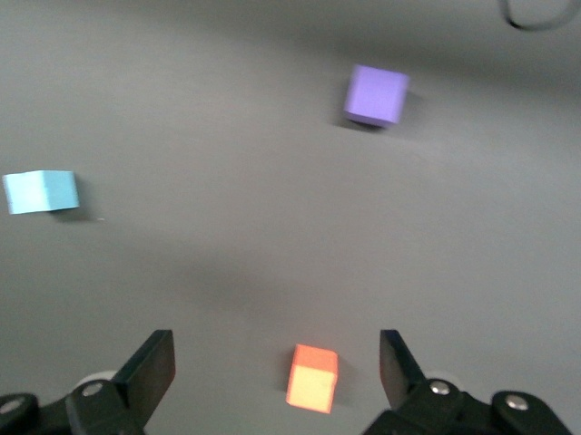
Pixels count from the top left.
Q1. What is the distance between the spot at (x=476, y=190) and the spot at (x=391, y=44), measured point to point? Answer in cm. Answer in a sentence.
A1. It comes to 24.0 cm.

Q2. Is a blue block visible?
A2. Yes

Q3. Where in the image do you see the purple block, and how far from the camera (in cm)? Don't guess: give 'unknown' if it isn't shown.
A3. (x=376, y=93), 44.7 cm

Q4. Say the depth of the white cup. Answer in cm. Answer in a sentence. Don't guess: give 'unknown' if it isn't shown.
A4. unknown

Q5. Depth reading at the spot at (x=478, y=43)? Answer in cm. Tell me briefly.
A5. 48.1 cm or so.

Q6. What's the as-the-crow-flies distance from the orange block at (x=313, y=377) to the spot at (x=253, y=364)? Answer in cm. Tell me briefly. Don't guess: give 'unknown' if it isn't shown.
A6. Approximately 11.7 cm.

